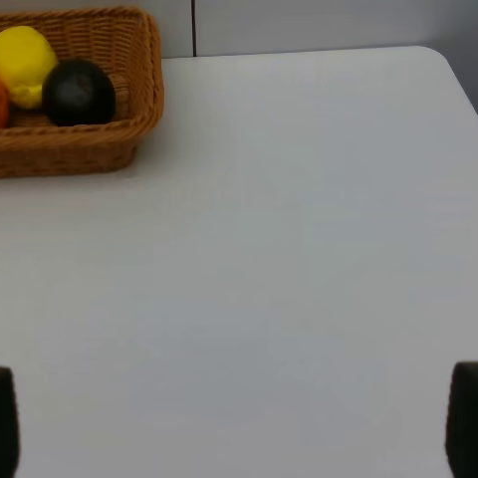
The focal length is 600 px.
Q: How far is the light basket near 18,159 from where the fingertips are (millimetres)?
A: 426 millimetres
